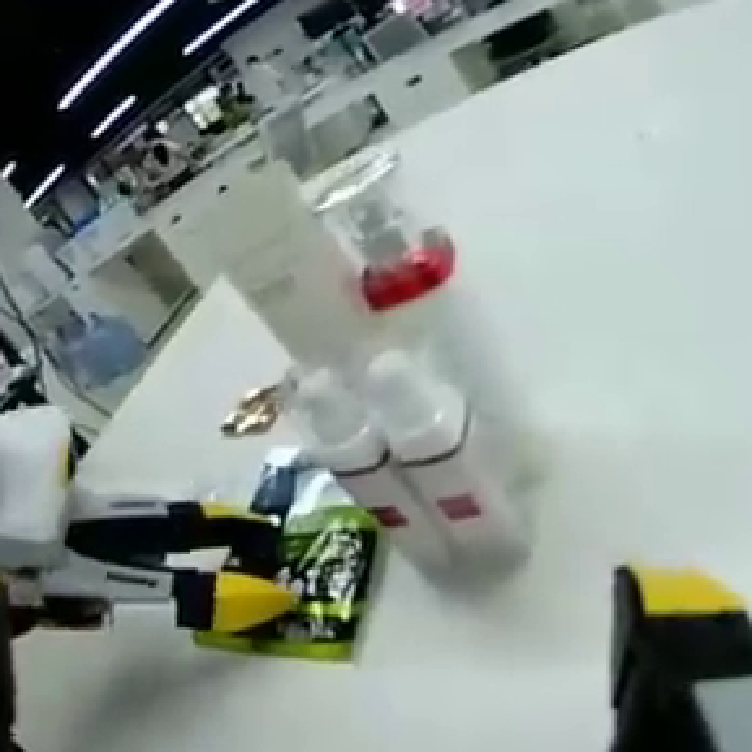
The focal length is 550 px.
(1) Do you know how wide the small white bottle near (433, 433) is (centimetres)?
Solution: Roughly 3.1 centimetres.
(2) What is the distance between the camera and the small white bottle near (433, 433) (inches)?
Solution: That's 7.2 inches.
